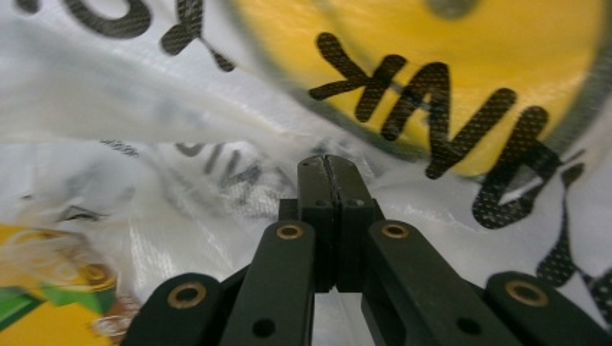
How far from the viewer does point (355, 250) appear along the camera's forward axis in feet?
0.255

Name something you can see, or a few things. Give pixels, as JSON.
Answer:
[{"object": "plastic bag", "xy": [217, 108]}]
